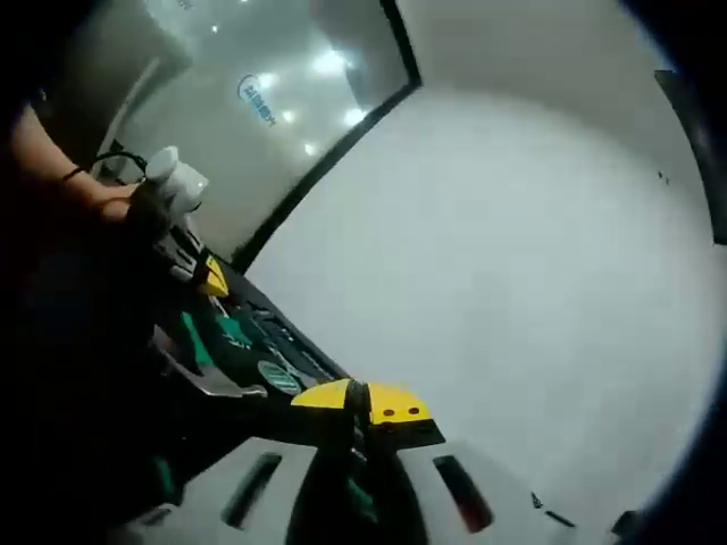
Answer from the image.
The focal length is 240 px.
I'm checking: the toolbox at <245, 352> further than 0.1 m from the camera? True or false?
true
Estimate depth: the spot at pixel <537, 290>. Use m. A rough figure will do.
0.54 m
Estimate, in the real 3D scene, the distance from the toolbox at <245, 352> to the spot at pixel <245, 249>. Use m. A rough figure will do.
0.83 m
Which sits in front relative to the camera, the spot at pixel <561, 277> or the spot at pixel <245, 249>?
the spot at pixel <561, 277>
